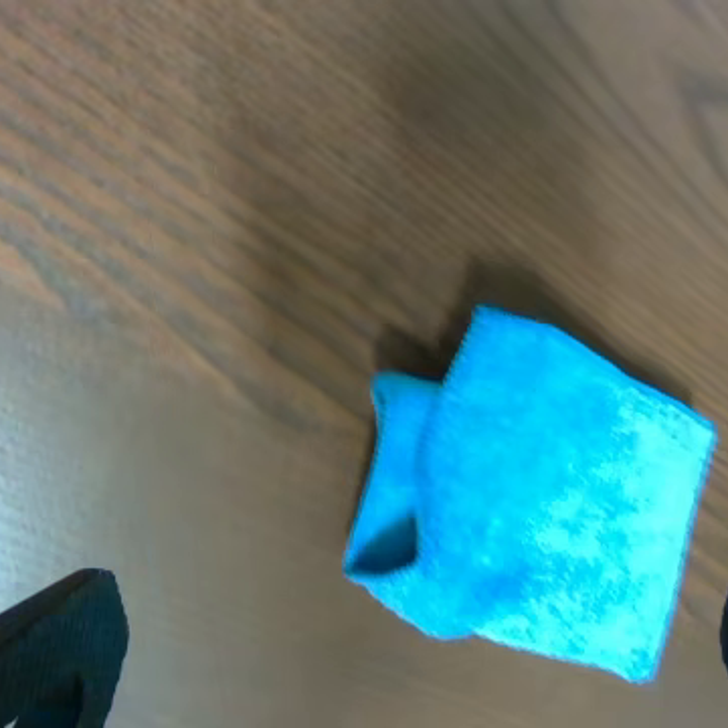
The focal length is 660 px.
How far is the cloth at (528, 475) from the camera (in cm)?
27.3
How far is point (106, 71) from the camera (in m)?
0.236
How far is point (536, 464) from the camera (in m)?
0.272
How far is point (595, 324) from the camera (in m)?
0.326
